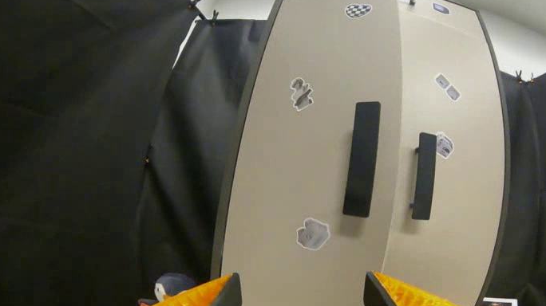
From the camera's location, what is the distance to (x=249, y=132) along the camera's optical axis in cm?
40.0

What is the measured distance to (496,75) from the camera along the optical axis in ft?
1.156

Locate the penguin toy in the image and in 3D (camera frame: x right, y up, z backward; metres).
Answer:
(170, 284), at (-0.244, -0.326, -0.468)

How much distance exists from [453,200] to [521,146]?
984 mm

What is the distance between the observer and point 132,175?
2.705ft

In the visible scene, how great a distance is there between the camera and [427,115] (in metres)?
0.354

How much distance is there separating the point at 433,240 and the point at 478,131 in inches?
9.32

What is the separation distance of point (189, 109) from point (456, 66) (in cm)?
93.9

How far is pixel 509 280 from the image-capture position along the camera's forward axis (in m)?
0.684

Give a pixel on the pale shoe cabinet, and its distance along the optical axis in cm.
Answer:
(442, 249), 32.0 cm

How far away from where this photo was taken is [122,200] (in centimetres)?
77.3

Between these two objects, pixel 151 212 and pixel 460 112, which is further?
pixel 151 212

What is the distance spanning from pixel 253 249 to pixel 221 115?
2.516 feet

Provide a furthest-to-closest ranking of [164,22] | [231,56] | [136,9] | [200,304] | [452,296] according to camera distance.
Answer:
1. [231,56]
2. [164,22]
3. [136,9]
4. [452,296]
5. [200,304]

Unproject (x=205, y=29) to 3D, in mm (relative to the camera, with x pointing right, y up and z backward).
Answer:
(-367, 711, -1136)

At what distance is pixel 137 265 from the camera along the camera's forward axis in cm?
79.5

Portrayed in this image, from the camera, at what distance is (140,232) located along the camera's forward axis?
0.838m

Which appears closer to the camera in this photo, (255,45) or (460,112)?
(460,112)

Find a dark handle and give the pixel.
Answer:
(362,160)

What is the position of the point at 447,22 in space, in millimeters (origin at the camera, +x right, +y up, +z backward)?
(384, 358, -415)
